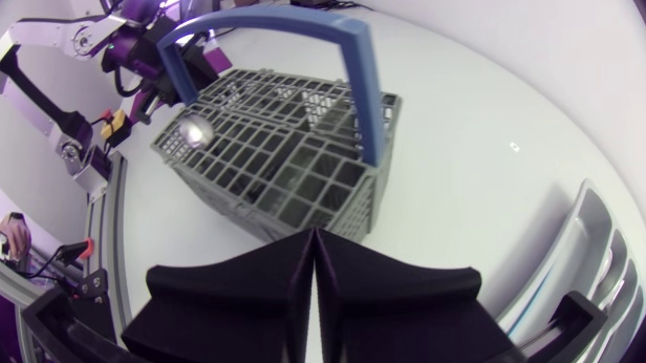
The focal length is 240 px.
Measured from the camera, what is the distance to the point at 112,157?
0.345 meters

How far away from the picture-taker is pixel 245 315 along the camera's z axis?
40 mm

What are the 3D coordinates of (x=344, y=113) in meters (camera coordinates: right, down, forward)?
(0.018, -0.055, 0.187)

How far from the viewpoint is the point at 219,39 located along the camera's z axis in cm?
75.0

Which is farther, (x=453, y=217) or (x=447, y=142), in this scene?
(x=447, y=142)

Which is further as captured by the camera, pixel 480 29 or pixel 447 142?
pixel 480 29

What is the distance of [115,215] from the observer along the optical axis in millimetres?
285

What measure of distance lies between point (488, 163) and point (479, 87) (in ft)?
0.678

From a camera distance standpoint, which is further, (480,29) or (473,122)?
(480,29)

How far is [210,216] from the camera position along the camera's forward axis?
288 millimetres

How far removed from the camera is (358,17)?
67.2cm

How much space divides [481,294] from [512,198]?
13.5 centimetres

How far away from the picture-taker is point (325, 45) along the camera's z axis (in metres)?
0.542

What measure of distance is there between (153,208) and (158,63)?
222mm

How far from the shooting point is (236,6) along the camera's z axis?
1585 millimetres

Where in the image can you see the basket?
(276,151)

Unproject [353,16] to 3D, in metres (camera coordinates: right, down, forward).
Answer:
(0.112, -0.574, 0.683)
